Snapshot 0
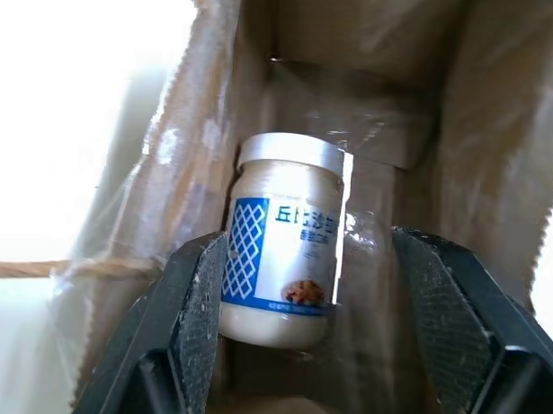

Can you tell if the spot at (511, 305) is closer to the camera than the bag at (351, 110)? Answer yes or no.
Yes.
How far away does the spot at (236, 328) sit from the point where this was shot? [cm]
11.3
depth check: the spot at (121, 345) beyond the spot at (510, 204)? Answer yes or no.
No.
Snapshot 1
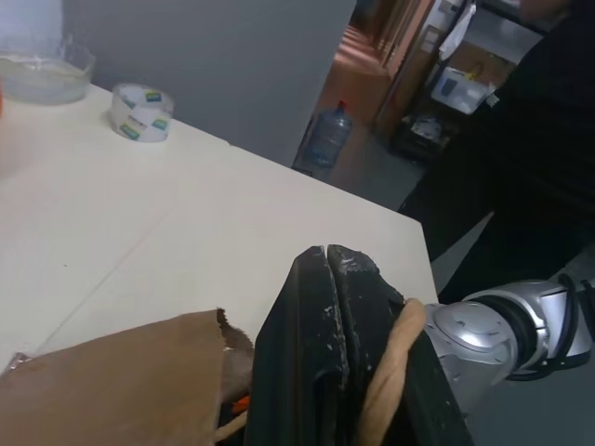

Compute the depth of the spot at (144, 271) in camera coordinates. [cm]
38.5
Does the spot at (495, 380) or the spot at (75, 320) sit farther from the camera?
spot at (75, 320)
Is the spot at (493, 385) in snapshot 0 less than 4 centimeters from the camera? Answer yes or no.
No.
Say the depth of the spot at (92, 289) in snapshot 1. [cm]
34.6
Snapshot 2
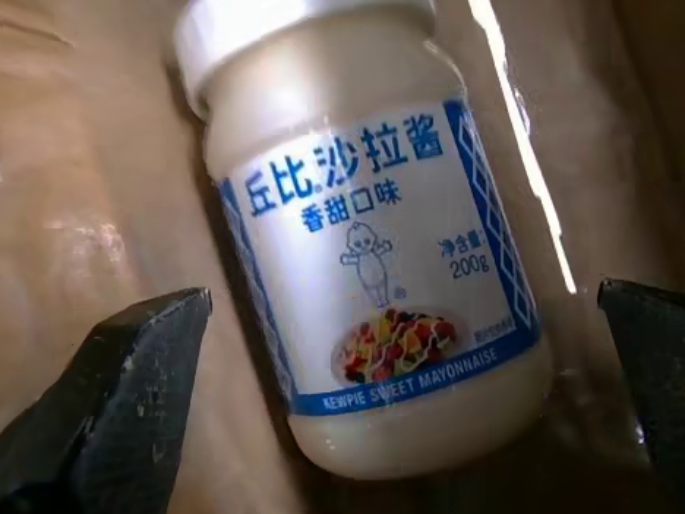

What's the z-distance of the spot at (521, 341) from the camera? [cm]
10.6
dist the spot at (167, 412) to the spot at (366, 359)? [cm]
3.5
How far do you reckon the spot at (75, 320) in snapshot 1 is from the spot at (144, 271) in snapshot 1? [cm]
8.3
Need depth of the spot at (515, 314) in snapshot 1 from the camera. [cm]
26.4
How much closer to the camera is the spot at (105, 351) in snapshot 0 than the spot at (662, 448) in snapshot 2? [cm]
2.4
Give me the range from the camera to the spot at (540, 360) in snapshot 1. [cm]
27.3
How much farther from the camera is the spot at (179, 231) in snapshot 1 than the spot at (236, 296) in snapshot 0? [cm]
33.9
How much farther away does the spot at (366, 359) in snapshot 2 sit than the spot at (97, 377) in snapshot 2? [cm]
3.4
